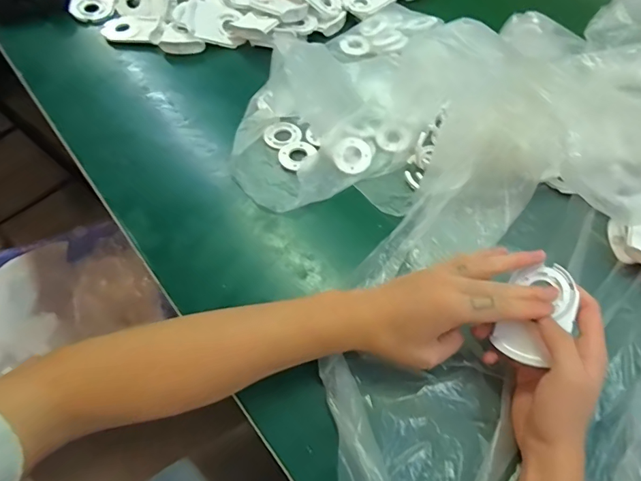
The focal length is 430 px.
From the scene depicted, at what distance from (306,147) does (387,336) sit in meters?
0.276

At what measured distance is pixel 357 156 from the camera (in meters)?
0.505

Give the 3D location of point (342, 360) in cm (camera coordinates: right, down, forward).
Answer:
(2.1, 10.2, 37.0)

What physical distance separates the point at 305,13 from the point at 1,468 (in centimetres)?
61.2

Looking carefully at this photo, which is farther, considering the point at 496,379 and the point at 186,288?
the point at 186,288

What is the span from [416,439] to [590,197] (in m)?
0.336

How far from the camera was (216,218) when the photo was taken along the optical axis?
0.475m

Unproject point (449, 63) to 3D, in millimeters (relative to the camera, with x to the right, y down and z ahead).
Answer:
(127, -174, 403)

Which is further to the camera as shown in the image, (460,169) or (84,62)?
(84,62)

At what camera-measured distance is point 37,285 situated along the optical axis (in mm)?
1175

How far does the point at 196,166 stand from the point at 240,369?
264 mm

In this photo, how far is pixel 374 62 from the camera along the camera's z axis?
56.1 centimetres

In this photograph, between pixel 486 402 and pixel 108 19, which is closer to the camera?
pixel 486 402

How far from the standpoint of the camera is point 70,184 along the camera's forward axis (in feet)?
5.030

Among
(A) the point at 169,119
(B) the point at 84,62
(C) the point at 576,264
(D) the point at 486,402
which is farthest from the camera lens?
(B) the point at 84,62

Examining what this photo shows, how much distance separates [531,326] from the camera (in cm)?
33.4

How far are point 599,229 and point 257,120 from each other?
1.372 feet

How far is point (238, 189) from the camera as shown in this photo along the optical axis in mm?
495

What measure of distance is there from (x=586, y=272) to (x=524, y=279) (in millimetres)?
123

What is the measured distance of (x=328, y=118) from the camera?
18.51 inches

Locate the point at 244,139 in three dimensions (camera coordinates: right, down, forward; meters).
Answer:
(-0.086, -0.121, 0.523)

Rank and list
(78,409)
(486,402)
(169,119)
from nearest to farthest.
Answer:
(78,409) → (486,402) → (169,119)

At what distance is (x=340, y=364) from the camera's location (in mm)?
368
